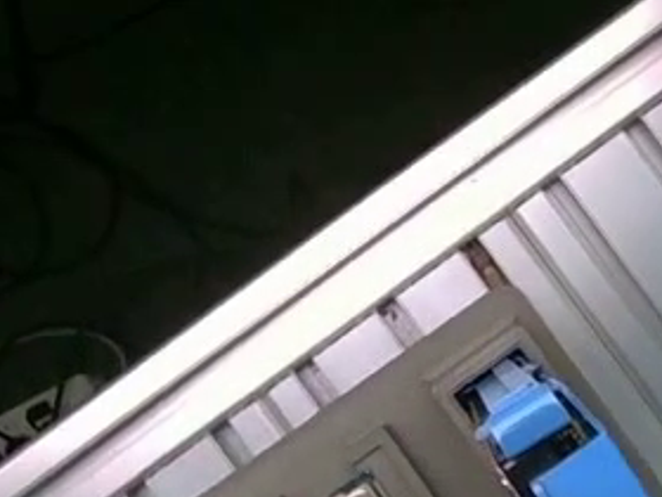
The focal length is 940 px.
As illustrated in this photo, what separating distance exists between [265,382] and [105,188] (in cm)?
91.2

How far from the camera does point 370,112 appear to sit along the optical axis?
1.195m

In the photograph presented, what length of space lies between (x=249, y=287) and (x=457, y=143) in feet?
0.322

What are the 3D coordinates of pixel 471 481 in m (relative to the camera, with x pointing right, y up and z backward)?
(0.053, -0.088, -0.351)

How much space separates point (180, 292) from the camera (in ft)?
4.000

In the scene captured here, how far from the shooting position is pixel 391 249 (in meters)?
0.366

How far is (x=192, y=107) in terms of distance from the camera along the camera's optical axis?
4.010ft

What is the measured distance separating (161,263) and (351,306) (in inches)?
34.78

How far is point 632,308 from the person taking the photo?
1.169ft

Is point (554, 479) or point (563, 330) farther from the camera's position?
point (563, 330)

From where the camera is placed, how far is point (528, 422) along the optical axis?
199 millimetres

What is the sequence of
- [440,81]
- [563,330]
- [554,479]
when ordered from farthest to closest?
1. [440,81]
2. [563,330]
3. [554,479]

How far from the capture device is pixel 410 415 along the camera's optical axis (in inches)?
13.99

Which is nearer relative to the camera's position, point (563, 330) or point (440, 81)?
point (563, 330)

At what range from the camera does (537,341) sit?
1.164ft

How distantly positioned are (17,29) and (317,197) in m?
0.439

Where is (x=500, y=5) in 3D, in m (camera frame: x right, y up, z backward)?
(0.217, 0.311, -1.180)

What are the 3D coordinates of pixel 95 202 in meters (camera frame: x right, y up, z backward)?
(-0.293, 0.059, -1.237)

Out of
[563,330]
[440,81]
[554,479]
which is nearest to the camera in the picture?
[554,479]

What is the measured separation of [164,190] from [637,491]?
42.10 inches

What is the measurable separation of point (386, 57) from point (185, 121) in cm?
26.7

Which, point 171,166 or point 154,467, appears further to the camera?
point 171,166

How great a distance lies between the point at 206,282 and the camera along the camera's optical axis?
1.215 meters
